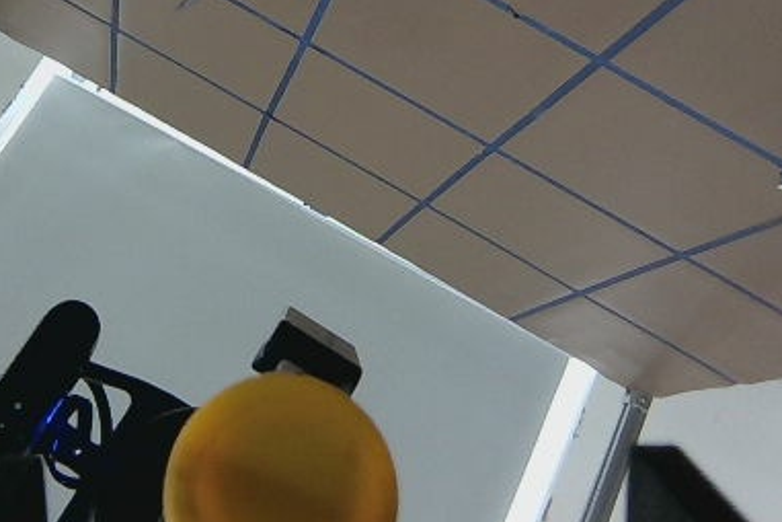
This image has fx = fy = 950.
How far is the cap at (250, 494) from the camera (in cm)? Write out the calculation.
Actual span ≈ 4.5 cm
Opposite edges: (163, 494), (399, 494)
Apparent span = 399 − 163 = 236 px
Depth = focal length × actual span / apparent span = 950 × 4.5 / 236 = 18.1 cm
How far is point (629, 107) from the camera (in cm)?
87.1
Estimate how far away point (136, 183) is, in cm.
243.9
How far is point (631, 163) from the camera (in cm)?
95.0
